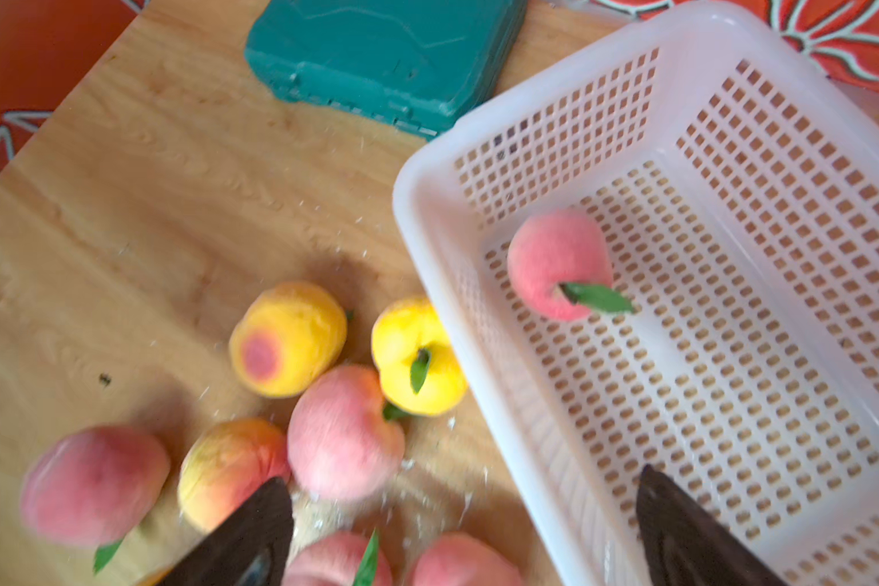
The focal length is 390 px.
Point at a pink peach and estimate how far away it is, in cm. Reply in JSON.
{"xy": [345, 449], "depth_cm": 23.9}
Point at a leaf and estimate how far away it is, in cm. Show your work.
Location: (597, 296)
Endpoints: (560, 287), (633, 308)
Apparent size = √((633 − 560)² + (308 − 287)²) = 76 px
Real size ≈ 4.6 cm
Distance from the camera = focal length × real size / apparent size = 390 × 4.6 / 76 = 23.6 cm
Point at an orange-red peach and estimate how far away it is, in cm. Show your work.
Location: (93, 485)
Endpoints: (52, 447), (136, 523)
Apparent size = √((136 − 52)² + (523 − 447)²) = 113 px
Real size ≈ 7.7 cm
Distance from the camera = focal length × real size / apparent size = 390 × 7.7 / 113 = 26.6 cm
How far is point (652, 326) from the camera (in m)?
0.299
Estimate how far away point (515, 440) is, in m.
0.197
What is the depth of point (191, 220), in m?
0.396
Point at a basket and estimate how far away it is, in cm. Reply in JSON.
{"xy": [810, 373], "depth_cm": 27.6}
